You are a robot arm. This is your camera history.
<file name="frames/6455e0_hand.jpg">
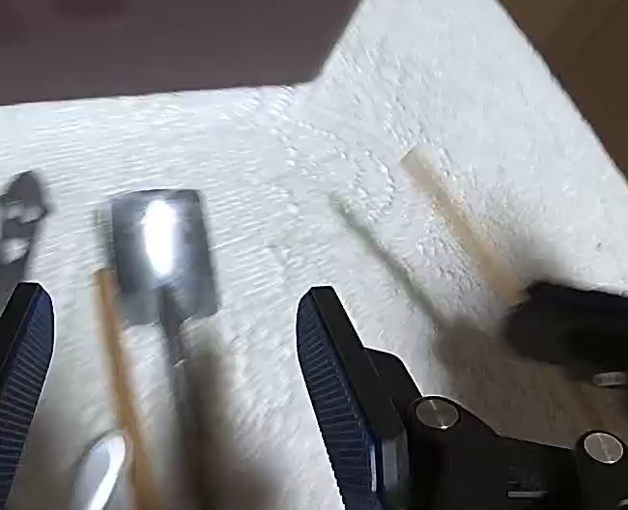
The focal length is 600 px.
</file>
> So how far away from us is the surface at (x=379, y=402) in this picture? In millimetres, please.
90
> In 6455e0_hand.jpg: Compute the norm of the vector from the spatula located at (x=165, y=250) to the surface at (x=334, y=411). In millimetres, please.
88
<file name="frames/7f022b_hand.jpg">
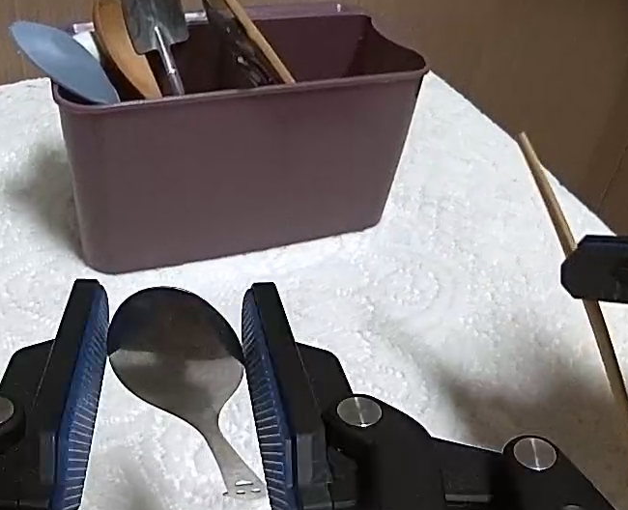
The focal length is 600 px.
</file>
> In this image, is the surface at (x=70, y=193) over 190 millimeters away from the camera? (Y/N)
Y
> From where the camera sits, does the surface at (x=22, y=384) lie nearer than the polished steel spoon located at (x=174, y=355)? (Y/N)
Y
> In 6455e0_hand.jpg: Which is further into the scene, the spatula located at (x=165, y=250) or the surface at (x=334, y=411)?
spatula located at (x=165, y=250)
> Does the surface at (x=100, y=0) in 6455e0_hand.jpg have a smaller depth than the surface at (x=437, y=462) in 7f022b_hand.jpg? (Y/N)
N
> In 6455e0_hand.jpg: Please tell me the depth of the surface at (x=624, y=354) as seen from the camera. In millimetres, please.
149
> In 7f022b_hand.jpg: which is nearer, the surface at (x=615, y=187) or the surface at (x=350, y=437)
surface at (x=350, y=437)
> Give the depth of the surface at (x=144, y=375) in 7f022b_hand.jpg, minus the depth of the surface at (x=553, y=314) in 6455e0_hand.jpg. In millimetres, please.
-38
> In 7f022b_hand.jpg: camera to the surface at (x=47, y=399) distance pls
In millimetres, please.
79
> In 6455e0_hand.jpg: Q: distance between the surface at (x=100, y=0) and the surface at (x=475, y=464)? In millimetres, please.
152
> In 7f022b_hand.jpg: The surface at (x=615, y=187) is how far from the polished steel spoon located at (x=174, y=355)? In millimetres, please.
1063
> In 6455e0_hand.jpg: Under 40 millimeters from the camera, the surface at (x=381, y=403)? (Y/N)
N
